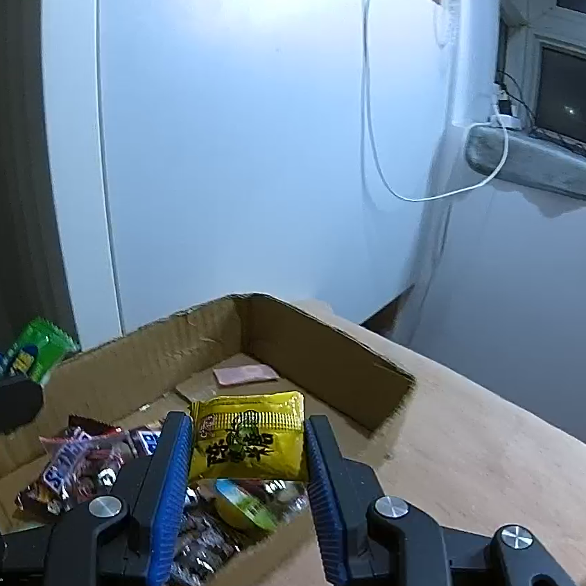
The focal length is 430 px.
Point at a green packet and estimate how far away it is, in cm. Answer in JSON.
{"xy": [39, 351], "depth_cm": 14.7}
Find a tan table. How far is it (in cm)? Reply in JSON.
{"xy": [517, 504], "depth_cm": 23.5}
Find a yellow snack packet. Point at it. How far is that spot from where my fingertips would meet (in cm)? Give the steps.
Where the fingertips would meet: at (244, 435), depth ≈ 12.9 cm
Yellow snack packet: at (248, 446), depth ≈ 11.3 cm
Forward = object depth − fingertip depth = 11.3 − 12.9 = -1.6 cm
Right of the fingertips ≈ 0.1 cm
Down from the fingertips ≈ -0.1 cm
Straight-line distance = √(forward² + right² + down²) = √((-1.6)² + 0.1² + (-0.1)²) = 1.6 cm
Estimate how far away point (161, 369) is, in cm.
32.2
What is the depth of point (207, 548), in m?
0.21
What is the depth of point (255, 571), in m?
0.18
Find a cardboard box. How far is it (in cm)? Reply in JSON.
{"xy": [330, 345], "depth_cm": 30.8}
